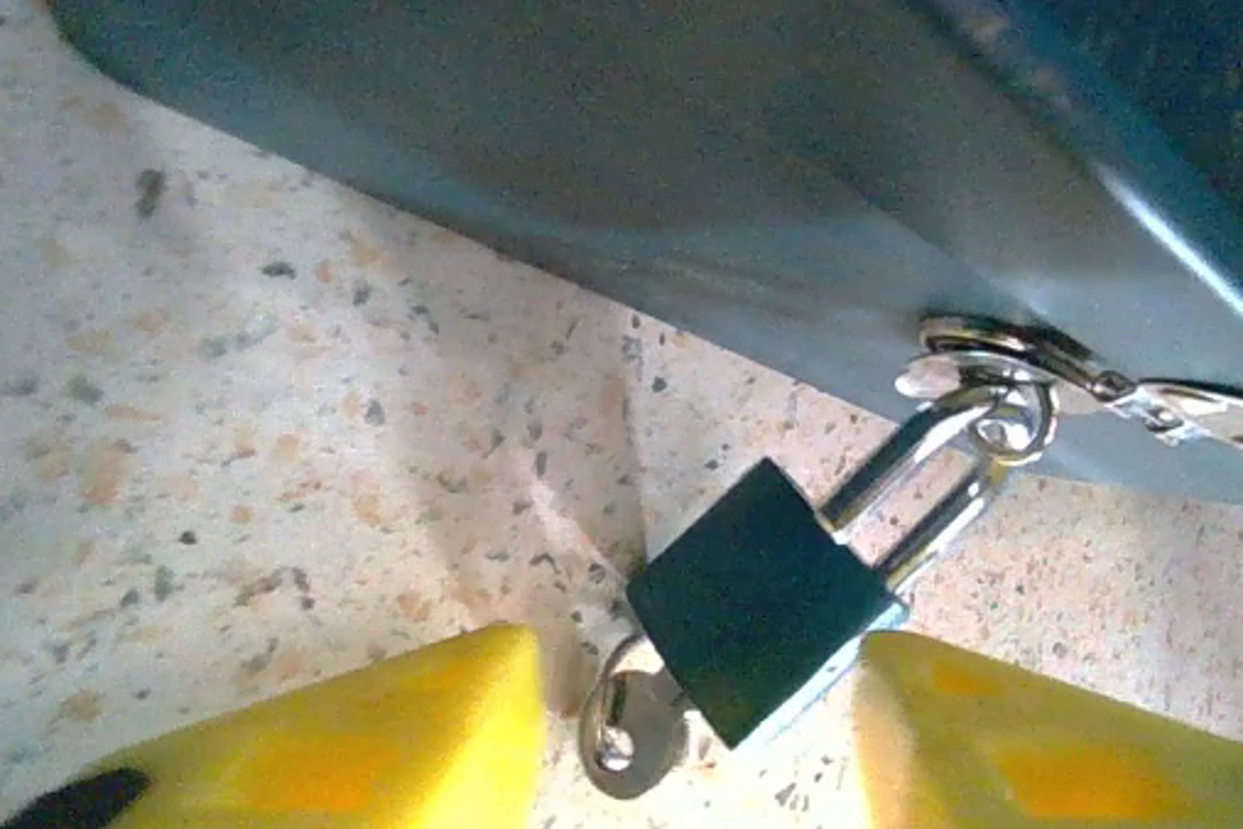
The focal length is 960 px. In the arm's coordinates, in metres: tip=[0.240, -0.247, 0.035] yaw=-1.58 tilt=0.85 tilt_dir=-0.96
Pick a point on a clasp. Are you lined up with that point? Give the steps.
Clasp: pixel (1102, 398)
Where the gripper would land if lowered straight down: (606, 640)
Offset right in the picture ≈ 0.023 m
Offset up in the picture ≈ 0.028 m
Picture right, in the arm's axes = (cos(yaw), sin(yaw)) = (cos(-1.58), sin(-1.58)) = (-0.009, -1.000)
Picture up, in the arm's axes = (-sin(yaw), cos(yaw)) = (1.000, -0.009)
Move = offset right × picture right + offset up × picture up = 0.023 × (-0.009, -1.000) + 0.028 × (1.000, -0.009) = (0.028, -0.023) m
Goal = tip + move = (0.240, -0.247) + (0.028, -0.023) = (0.268, -0.270) m
Distance to move = √(0.028² + (-0.023)²) = 0.036 m
Lined up (within 0.02 m)? 0.036 ≥ 0.02, so no
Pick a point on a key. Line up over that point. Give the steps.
Key: pixel (628, 714)
Where the gripper would land if lowered straight down: (606, 640)
Offset right in the picture ≈ 0.007 m
Offset up in the picture ≈ -0.012 m
Picture right, in the arm's axes = (cos(yaw), sin(yaw)) = (cos(-1.58), sin(-1.58)) = (-0.009, -1.000)
Picture up, in the arm's axes = (-sin(yaw), cos(yaw)) = (1.000, -0.009)
Move = offset right × picture right + offset up × picture up = 0.007 × (-0.009, -1.000) + (-0.012) × (1.000, -0.009) = (-0.012, -0.007) m
Goal = tip + move = (0.240, -0.247) + (-0.012, -0.007) = (0.228, -0.254) m
Distance to move = √((-0.012)² + (-0.007)²) = 0.014 m
Already lined up (within 0.02 m)? 0.014 < 0.02, so yes
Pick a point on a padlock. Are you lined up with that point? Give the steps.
Padlock: pixel (763, 599)
Where the gripper would land if lowered straight down: (606, 640)
Offset right in the picture ≈ 0.010 m
Offset up in the picture ≈ 0.006 m
Picture right, in the arm's axes = (cos(yaw), sin(yaw)) = (cos(-1.58), sin(-1.58)) = (-0.009, -1.000)
Picture up, in the arm's axes = (-sin(yaw), cos(yaw)) = (1.000, -0.009)
Move = offset right × picture right + offset up × picture up = 0.010 × (-0.009, -1.000) + 0.006 × (1.000, -0.009) = (0.006, -0.010) m
Goal = tip + move = (0.240, -0.247) + (0.006, -0.010) = (0.246, -0.257) m
Distance to move = √(0.006² + (-0.010)²) = 0.012 m
Lined up (within 0.02 m)? 0.012 < 0.02, so yes
